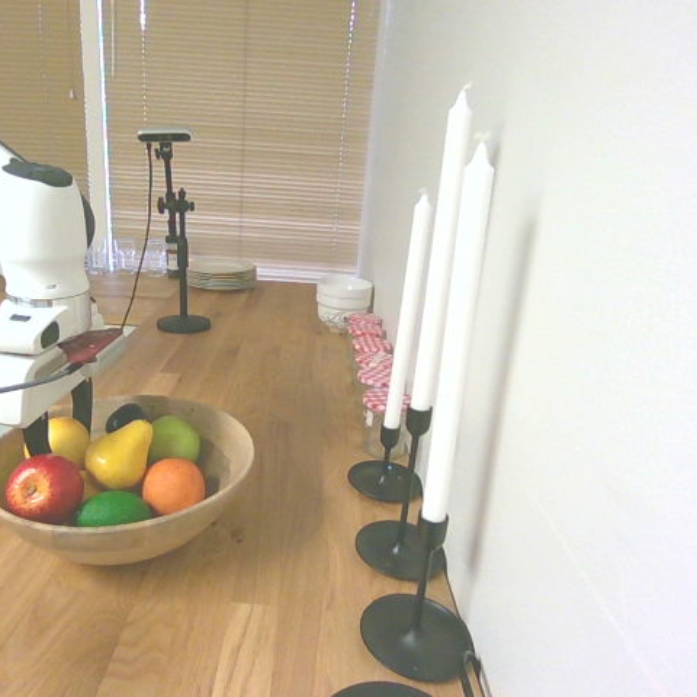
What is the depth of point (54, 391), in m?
0.637
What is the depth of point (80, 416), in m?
0.735
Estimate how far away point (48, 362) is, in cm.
62.4
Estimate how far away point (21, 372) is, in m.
0.566
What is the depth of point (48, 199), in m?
0.564
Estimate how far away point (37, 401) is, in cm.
60.6
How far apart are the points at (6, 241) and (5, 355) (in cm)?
11.5
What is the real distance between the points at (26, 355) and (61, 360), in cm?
7.5
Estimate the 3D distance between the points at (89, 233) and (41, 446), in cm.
26.5
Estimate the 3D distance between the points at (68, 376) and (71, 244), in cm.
16.1
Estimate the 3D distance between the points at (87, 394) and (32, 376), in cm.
13.7
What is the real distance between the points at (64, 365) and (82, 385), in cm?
7.1
